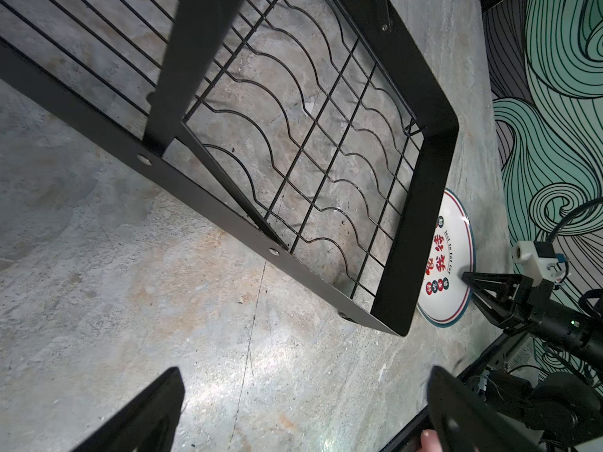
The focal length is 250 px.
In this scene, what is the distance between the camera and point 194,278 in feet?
0.684

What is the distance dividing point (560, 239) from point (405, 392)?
1.800 feet

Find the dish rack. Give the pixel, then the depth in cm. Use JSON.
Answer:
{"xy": [424, 203], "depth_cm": 30.8}

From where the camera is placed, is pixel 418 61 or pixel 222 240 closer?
pixel 222 240

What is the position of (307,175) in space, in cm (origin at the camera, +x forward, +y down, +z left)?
(27.0, -5.0, -0.6)

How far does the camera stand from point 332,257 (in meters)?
0.287

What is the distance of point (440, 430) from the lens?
0.274 ft

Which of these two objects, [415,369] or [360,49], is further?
[415,369]

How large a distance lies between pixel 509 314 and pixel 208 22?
0.474 m

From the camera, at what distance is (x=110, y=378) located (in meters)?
0.174

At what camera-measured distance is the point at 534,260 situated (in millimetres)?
394

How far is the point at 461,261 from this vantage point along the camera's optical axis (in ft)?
1.446

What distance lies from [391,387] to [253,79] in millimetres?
376

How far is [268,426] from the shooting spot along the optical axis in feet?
0.766

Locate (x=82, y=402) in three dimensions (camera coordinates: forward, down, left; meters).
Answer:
(0.165, 0.108, 0.143)

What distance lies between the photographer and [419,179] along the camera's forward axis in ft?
1.104

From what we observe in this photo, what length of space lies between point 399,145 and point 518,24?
0.549 metres

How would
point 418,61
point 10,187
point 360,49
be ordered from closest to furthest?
point 10,187
point 418,61
point 360,49
